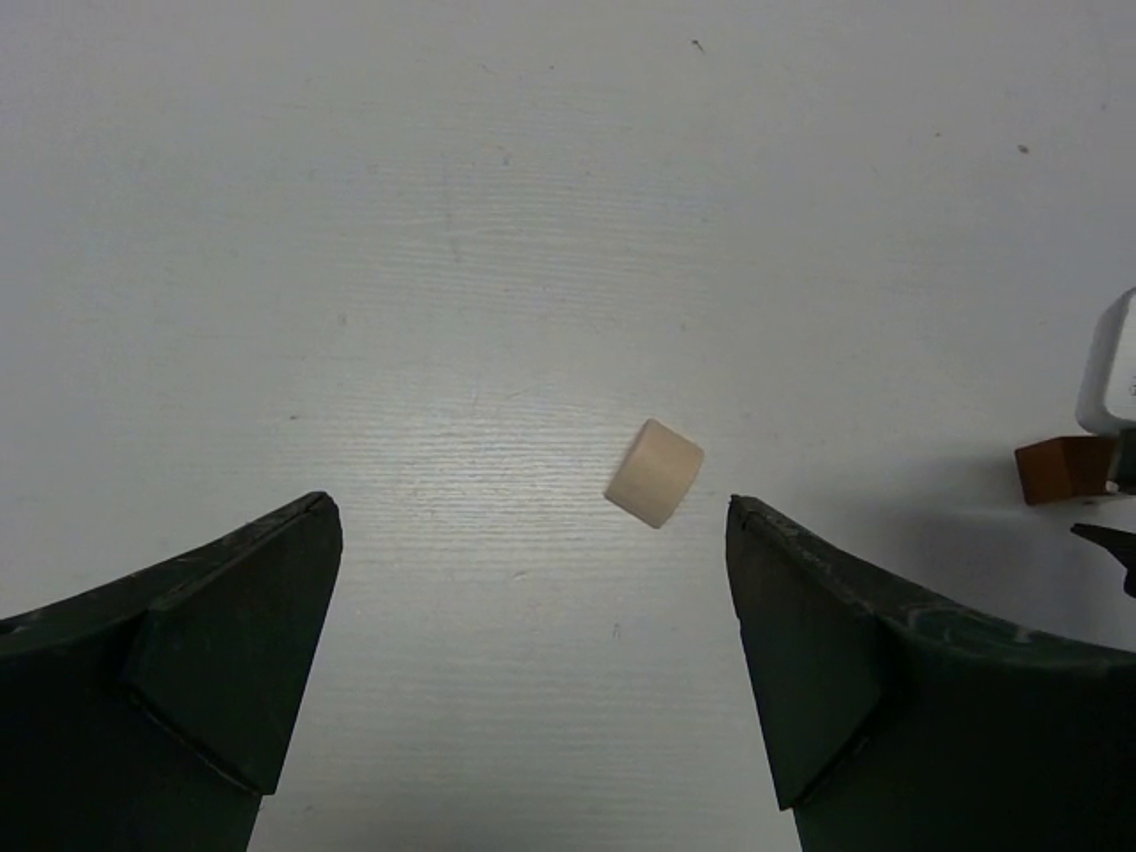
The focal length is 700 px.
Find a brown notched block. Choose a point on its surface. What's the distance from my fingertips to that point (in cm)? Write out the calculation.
Where the fingertips would meet: at (529, 511), depth ~ 14.9 cm
Brown notched block: at (1058, 469), depth ~ 33.6 cm
Forward = object depth - fingertip depth = 33.6 - 14.9 = 18.7 cm
Right of the fingertips ~ 25.1 cm
Down from the fingertips ~ 0.1 cm
Total distance = sqrt(forward**2 + right**2 + down**2) = sqrt(18.7**2 + 25.1**2 + 0.1**2) = 31.3 cm
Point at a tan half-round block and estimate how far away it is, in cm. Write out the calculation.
Pixel: (652, 480)
Opposite edges: (632, 514), (679, 435)
Span in pixels = sqrt((679 - 632)**2 + (514 - 435)**2) = 92 px
Actual span ~ 4.2 cm
Distance from the camera = focal length * actual span / span in pixels = 700 * 4.2 / 92 = 32.0 cm
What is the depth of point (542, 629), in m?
0.304
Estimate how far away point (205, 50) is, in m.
0.355
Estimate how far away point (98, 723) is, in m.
0.072
